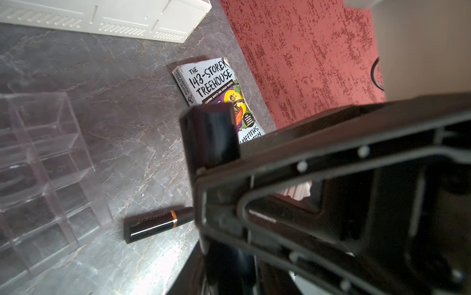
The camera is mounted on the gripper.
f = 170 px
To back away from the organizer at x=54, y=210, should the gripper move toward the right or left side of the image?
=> Right.
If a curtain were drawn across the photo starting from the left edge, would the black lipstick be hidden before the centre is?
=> Yes.
